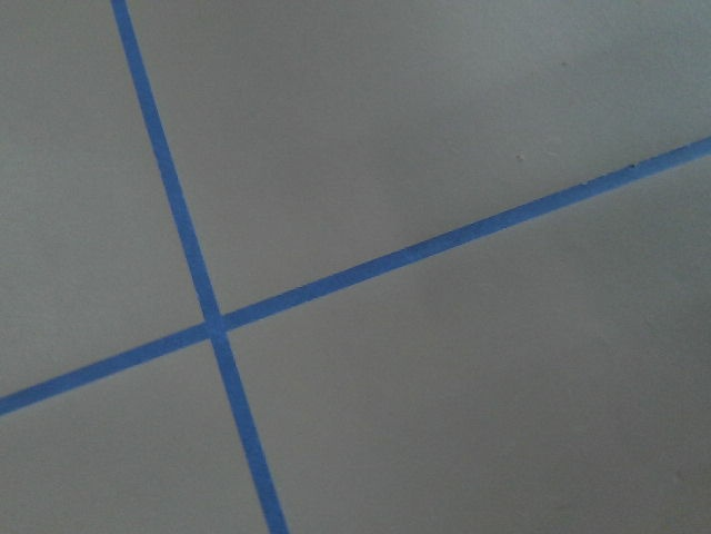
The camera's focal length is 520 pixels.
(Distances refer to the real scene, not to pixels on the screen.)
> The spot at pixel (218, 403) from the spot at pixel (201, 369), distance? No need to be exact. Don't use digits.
Twenty-two millimetres.
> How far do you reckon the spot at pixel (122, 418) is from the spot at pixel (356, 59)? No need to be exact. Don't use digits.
Two hundred sixty-three millimetres.
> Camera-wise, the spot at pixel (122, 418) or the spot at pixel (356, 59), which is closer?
The spot at pixel (122, 418).
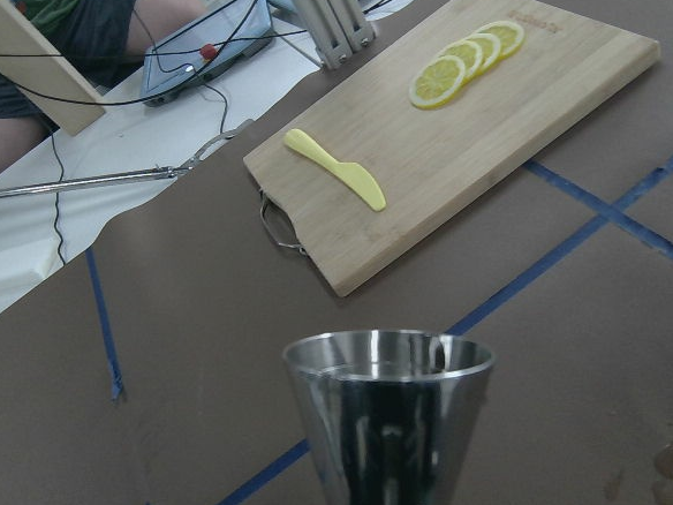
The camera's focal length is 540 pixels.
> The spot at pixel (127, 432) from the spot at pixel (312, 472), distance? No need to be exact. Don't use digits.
One hundred eighty-five millimetres.
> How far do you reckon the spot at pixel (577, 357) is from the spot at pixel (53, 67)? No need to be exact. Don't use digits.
One thousand one hundred seven millimetres.
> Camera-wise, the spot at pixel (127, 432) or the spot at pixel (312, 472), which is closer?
The spot at pixel (312, 472).
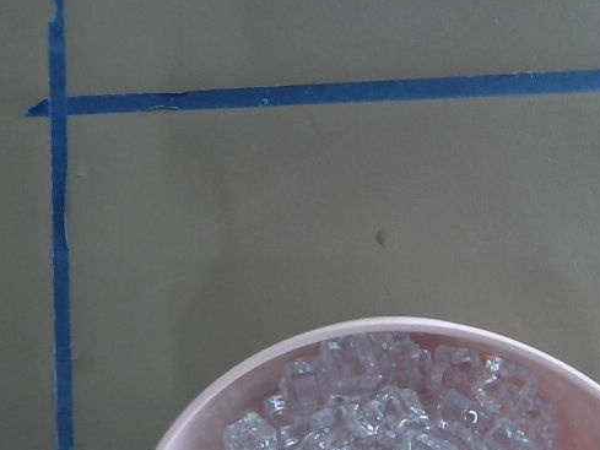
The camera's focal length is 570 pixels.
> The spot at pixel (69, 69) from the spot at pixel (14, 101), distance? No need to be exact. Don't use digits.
Thirty-seven millimetres.
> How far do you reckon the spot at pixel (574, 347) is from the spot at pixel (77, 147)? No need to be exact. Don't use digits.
Two hundred seventy-one millimetres.
